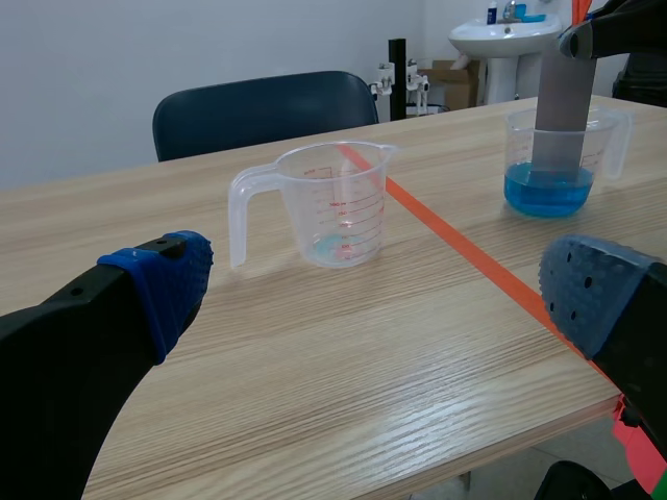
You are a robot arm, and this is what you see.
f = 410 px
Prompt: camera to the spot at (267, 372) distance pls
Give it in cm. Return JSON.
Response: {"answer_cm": 25}

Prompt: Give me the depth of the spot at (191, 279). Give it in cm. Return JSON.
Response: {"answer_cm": 10}

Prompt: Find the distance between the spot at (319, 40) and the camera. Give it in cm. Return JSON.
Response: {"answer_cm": 185}

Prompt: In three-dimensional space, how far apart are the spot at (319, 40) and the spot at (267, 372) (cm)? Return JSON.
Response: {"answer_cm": 192}

